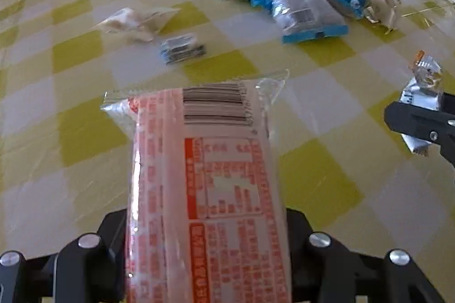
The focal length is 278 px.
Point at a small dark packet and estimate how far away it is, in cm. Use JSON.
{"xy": [183, 47], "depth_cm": 23.7}
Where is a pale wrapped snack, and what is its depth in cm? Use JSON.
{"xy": [137, 24], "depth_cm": 25.6}
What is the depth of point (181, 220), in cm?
7.3
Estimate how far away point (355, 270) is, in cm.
6.1
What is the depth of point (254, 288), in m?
0.06
